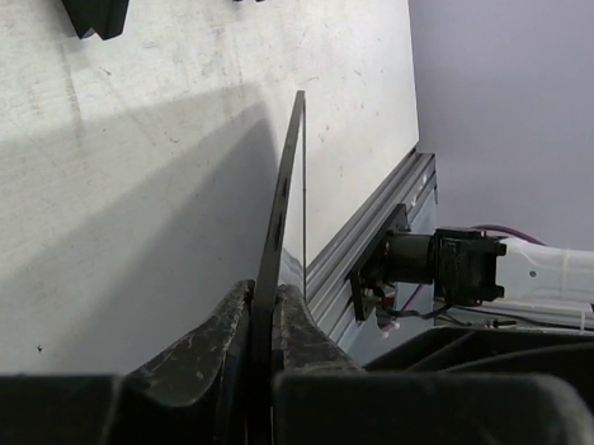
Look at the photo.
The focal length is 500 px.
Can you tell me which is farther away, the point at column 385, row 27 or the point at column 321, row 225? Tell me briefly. The point at column 385, row 27, I'd say.
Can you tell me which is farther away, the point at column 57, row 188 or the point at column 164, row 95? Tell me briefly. The point at column 164, row 95, I'd say.
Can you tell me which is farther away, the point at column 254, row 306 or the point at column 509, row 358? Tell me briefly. The point at column 509, row 358, I'd say.
